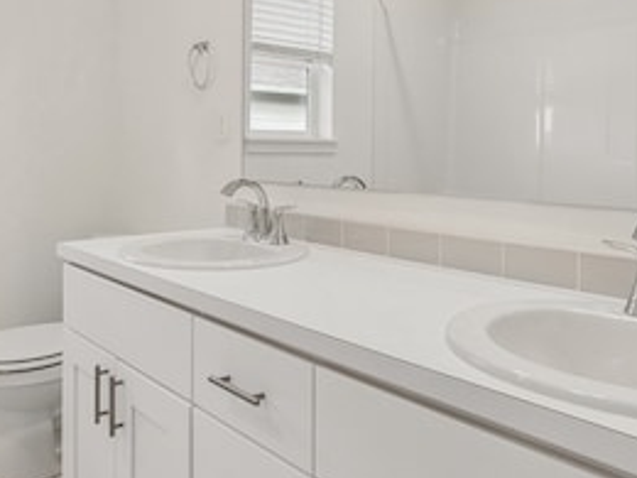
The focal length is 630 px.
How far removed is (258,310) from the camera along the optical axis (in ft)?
3.49

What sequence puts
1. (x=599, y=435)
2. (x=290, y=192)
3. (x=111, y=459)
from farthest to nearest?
(x=290, y=192), (x=111, y=459), (x=599, y=435)

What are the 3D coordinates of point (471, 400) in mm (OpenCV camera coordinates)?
(170, 177, 782)

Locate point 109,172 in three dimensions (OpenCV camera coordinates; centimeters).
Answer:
(-92, -30, 269)

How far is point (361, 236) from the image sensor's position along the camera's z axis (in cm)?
169

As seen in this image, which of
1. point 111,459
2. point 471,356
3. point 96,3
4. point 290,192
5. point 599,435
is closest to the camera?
point 599,435

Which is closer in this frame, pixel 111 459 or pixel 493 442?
pixel 493 442

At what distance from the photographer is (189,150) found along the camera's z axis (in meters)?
2.24

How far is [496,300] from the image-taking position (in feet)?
3.93

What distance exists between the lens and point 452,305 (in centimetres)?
116

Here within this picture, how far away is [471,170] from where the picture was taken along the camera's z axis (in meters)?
1.46

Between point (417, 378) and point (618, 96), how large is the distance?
73 centimetres

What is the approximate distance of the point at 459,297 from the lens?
1220 millimetres

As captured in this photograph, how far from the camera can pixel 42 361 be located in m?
2.02

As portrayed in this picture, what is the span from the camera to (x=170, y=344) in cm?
129

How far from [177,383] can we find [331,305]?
38cm

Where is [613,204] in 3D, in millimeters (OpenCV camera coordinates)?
(540, -74, 1239)

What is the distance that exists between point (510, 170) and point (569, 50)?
0.27 m

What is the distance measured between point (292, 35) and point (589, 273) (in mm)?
1041

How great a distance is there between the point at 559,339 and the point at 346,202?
78cm

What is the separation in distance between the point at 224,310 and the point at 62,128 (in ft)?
5.74

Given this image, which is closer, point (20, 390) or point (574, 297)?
point (574, 297)
